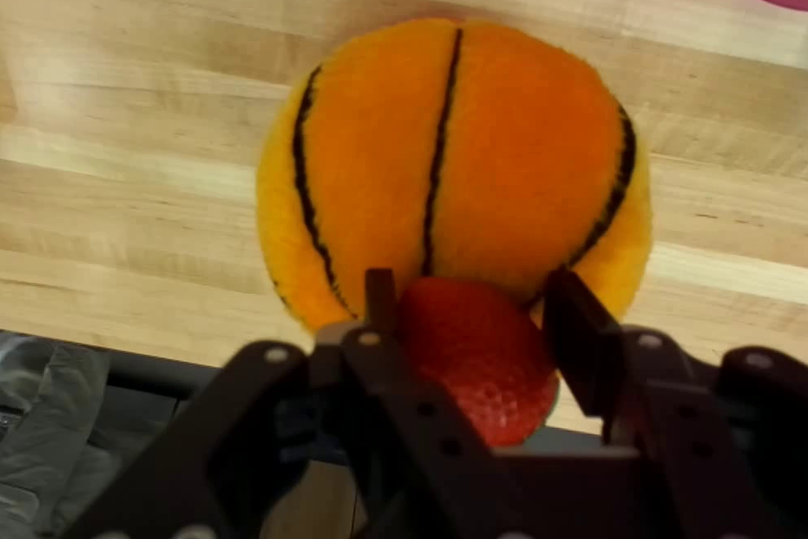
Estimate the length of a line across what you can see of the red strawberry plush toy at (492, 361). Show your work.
Actual size ≈ 4.6 cm
Edges: (414, 281), (546, 417)
Apparent size = sqrt((546 - 414)^2 + (417 - 281)^2) = 190 px
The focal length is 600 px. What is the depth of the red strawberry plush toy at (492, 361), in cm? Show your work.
Distance = focal length * actual size / apparent size = 600 * 4.6 / 190 = 14.5 cm
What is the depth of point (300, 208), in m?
0.17
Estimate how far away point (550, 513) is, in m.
0.08
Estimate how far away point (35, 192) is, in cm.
35.5
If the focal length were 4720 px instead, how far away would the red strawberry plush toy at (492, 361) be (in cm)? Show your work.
Distance = focal length * actual size / apparent size = 4720 * 4.6 / 190 = 114.3 cm
